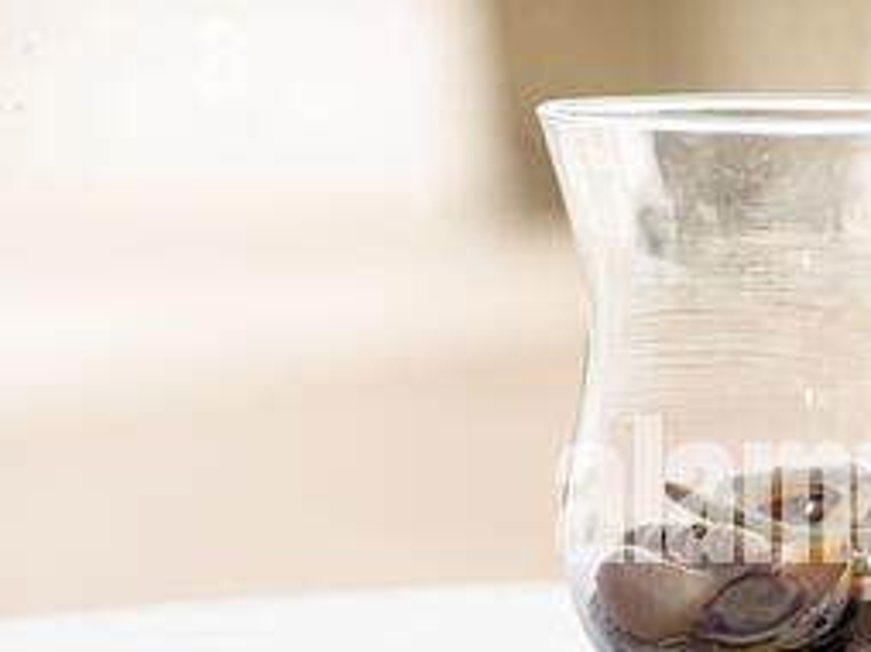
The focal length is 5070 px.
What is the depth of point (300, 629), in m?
1.446
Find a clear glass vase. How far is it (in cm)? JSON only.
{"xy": [807, 427], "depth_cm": 109.1}
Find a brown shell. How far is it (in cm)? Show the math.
Location: (776, 609)
Opposite edges: (694, 629), (848, 588)
Size in the image = √((848 − 694)² + (629 − 588)²) = 159 px
Physical size ≈ 3.4 cm
Distance from the camera = focal length × physical size ÷ size in the image = 5070 × 3.4 ÷ 159 = 108.4 cm
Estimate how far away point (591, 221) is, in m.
1.124
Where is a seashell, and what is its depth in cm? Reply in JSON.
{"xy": [821, 495], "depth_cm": 109.0}
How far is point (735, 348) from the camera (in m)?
1.094
